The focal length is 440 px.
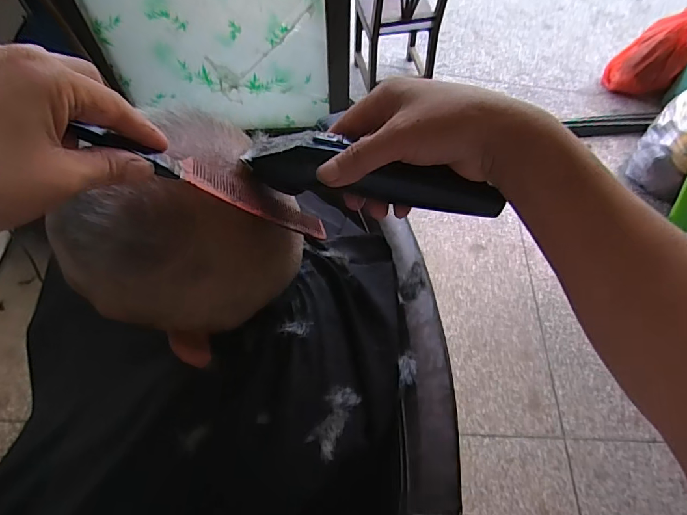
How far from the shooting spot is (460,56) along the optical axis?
81.88 inches

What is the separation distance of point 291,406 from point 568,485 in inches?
44.72

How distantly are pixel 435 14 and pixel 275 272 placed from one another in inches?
66.09

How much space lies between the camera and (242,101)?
63.90 inches

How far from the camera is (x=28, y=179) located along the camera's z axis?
17.4 centimetres

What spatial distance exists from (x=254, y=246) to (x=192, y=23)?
4.402 ft

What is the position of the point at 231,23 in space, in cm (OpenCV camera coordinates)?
(-34.3, -72.2, 136.7)

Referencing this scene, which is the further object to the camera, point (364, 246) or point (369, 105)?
point (364, 246)

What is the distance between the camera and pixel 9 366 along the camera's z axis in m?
1.34

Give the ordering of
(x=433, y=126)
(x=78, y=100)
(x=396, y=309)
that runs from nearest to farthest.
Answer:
(x=78, y=100)
(x=433, y=126)
(x=396, y=309)

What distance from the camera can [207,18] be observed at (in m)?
1.35

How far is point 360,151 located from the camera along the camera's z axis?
26.7 centimetres

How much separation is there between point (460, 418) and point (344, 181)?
3.885ft

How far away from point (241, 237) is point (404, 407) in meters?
0.30

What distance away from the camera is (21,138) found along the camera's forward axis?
16.8 cm

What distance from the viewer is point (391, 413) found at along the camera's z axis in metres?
0.49

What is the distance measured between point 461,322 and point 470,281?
16.1 centimetres

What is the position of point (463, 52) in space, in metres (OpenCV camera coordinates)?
(0.565, -0.962, 2.089)

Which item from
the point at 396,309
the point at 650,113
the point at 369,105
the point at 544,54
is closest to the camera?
the point at 369,105

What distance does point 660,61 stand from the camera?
181.0cm

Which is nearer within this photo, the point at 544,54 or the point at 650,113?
the point at 650,113

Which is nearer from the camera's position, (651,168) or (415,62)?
(651,168)

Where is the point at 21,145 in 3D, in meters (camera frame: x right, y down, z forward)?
(-0.122, -0.042, 0.168)
